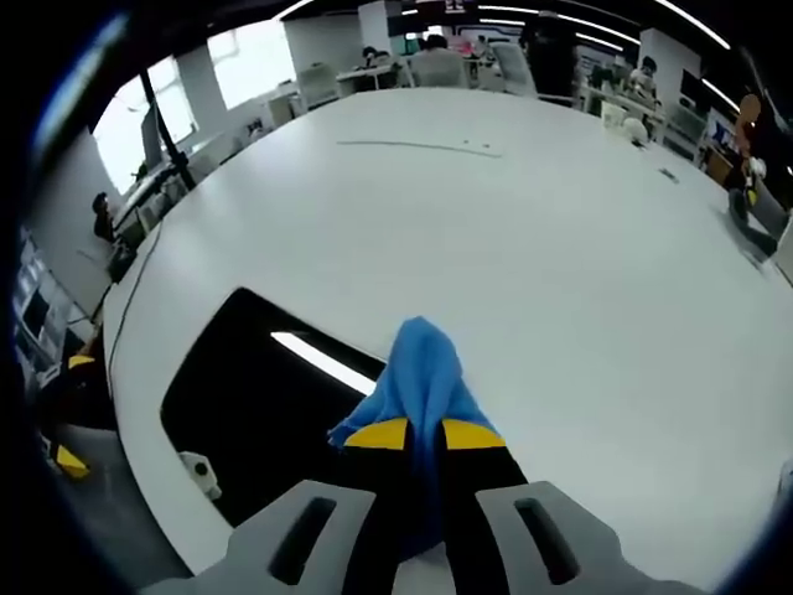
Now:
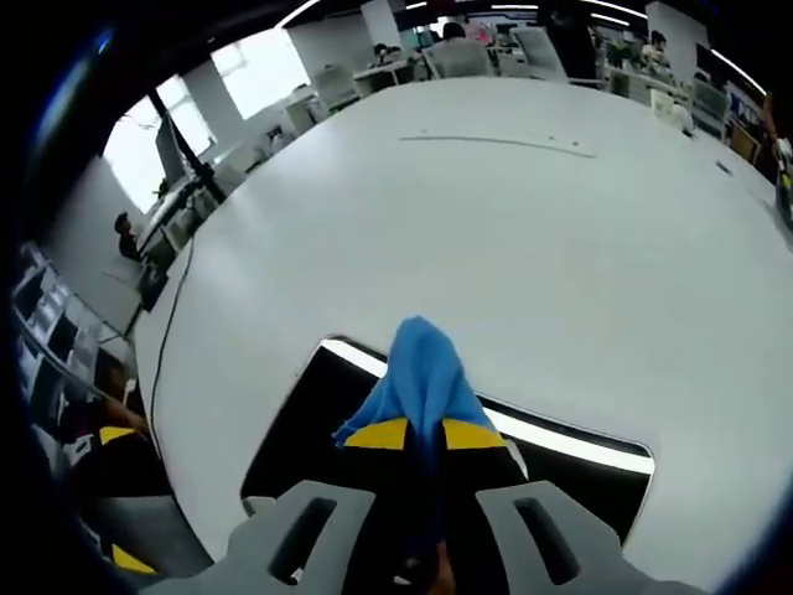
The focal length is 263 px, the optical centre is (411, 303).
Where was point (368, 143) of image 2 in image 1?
[316, 146]
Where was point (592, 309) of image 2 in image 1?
[436, 274]
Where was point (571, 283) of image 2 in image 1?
[423, 255]
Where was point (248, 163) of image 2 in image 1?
[224, 154]
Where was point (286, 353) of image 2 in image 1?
[214, 305]
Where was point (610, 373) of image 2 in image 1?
[439, 326]
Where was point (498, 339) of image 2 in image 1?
[348, 293]
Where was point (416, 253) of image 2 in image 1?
[314, 234]
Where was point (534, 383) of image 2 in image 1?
[366, 326]
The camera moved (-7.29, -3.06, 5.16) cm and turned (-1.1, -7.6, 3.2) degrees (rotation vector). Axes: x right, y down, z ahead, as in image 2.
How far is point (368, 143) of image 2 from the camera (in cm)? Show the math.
In image 1: (316, 146)
Lens distortion: too large to triangulate
Depth by eye ≈ 38.7 cm
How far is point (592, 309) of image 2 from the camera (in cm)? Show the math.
In image 1: (436, 274)
Lens distortion: too large to triangulate
Depth by eye ≈ 13.9 cm
